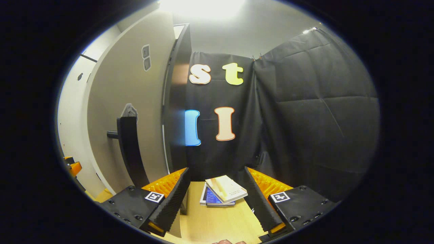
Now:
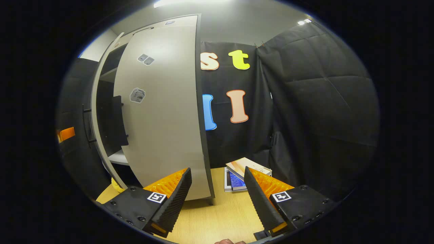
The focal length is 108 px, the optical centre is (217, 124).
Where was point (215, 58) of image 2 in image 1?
[208, 71]
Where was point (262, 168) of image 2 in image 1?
[239, 188]
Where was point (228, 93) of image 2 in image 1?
[216, 110]
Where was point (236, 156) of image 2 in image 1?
[218, 173]
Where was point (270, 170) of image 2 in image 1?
[247, 192]
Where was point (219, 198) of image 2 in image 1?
[193, 210]
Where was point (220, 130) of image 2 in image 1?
[204, 147]
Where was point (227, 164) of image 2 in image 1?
[206, 181]
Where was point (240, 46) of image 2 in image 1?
[237, 58]
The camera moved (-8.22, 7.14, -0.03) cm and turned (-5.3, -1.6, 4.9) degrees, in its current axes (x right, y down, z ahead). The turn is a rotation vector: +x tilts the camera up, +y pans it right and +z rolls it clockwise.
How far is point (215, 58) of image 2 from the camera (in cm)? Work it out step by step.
In image 1: (208, 71)
Lens distortion: too large to triangulate
Depth by eye ≈ 76.8 cm
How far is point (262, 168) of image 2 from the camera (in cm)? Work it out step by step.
In image 1: (239, 188)
Lens distortion: too large to triangulate
Depth by eye ≈ 53.5 cm
